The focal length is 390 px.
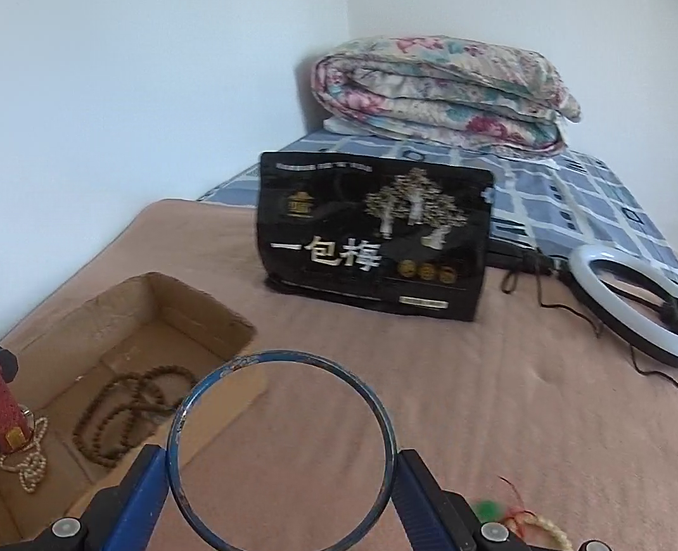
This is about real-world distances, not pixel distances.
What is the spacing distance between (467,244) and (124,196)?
518 millimetres

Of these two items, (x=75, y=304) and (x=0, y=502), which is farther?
(x=75, y=304)

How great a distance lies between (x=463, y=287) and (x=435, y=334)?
0.177ft

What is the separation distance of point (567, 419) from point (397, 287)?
208mm

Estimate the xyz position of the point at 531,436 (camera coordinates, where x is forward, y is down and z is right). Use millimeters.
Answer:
(273, 121, 164)

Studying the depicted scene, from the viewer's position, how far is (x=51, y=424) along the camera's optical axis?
0.260 meters

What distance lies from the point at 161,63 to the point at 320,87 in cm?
54.2

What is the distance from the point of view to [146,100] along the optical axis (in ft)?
1.840

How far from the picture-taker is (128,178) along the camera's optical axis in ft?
1.846

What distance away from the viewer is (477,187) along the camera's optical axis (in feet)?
1.140

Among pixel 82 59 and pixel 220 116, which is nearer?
pixel 82 59

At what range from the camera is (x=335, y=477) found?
24.7 cm

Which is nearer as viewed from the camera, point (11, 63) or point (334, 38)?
point (11, 63)

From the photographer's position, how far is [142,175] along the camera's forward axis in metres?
0.590

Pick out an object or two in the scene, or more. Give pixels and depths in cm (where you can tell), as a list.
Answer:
- tan blanket (526, 416): 29.1 cm
- brown bead necklace (121, 416)
- blue bangle (210, 533)
- cream bead bracelet (549, 530)
- open cardboard box (184, 305): 34.5 cm
- pale pearl strand (32, 470)

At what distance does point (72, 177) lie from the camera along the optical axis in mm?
457

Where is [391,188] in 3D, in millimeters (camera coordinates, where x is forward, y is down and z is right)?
(367, -84, 52)

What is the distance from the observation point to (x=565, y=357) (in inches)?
13.82
